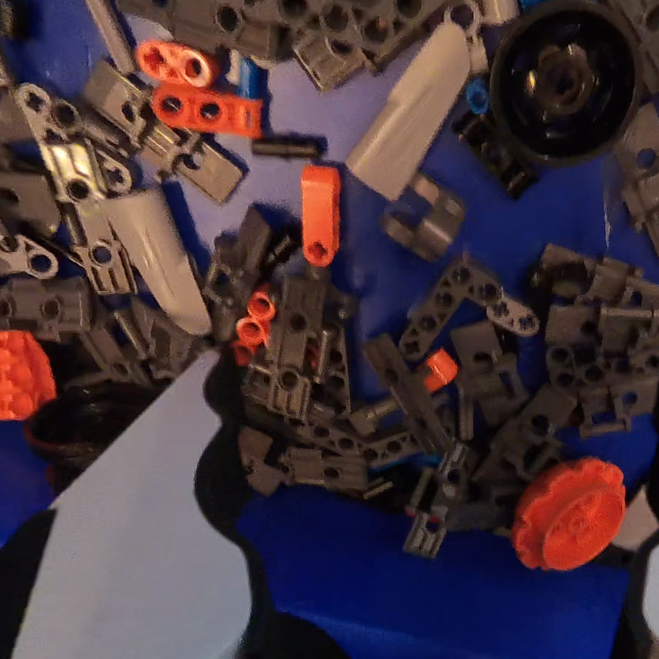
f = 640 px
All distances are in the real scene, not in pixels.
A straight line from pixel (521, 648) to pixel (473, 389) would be 0.077m long.
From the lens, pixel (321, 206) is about 0.161m away.
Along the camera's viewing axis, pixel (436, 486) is 0.190m out.
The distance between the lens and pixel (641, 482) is 0.181m.
